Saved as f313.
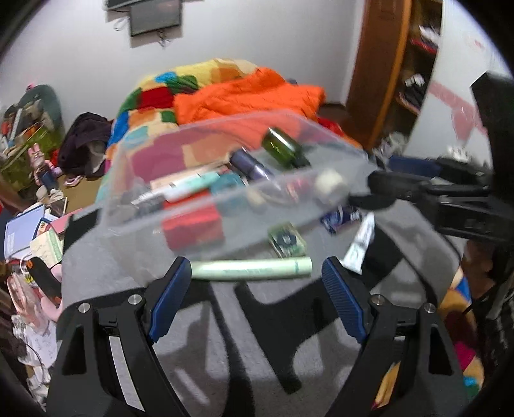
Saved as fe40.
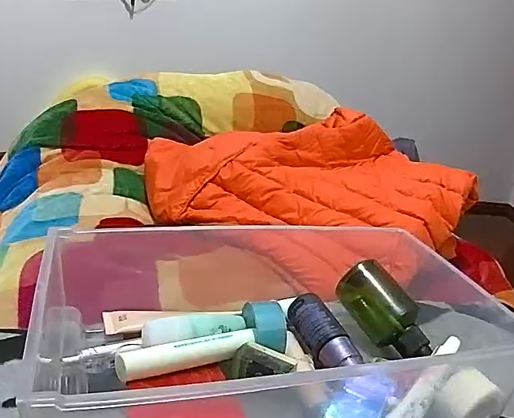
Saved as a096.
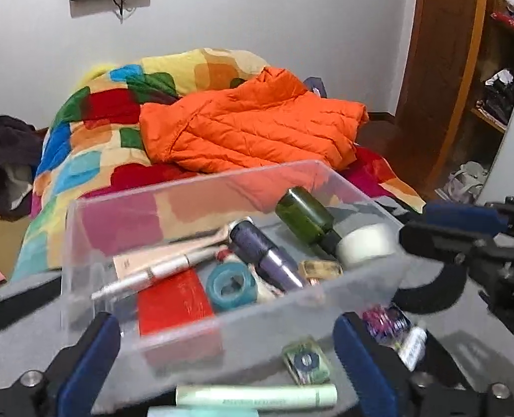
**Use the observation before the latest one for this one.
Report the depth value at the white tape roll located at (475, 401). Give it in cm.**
21.8

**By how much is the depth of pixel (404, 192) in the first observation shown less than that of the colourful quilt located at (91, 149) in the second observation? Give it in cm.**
68.8

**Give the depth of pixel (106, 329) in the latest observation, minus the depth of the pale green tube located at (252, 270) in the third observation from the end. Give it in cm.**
-6.7

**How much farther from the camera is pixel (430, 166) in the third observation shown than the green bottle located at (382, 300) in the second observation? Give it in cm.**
164.3

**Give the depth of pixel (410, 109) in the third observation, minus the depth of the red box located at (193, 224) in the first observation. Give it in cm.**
204.1

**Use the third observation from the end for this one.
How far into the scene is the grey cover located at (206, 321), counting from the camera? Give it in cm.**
13.5

